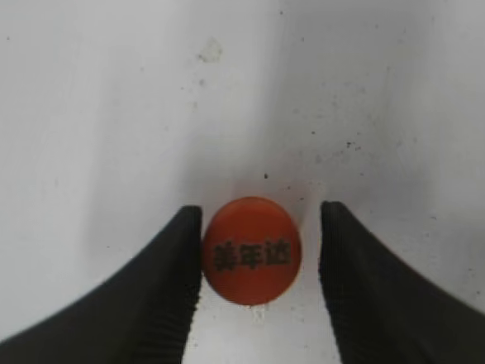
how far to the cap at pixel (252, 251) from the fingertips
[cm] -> Around 1.3 cm.
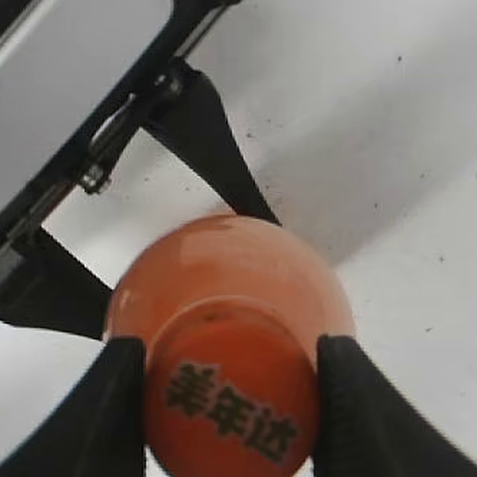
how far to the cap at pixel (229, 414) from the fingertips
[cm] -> Around 1.0 cm.
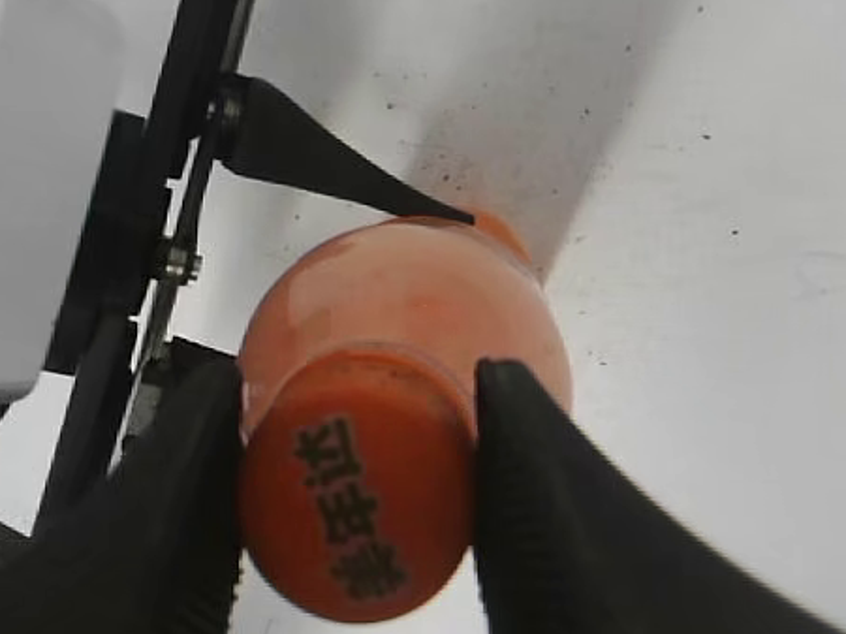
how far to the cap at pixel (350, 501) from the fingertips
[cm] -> Around 1.5 cm.
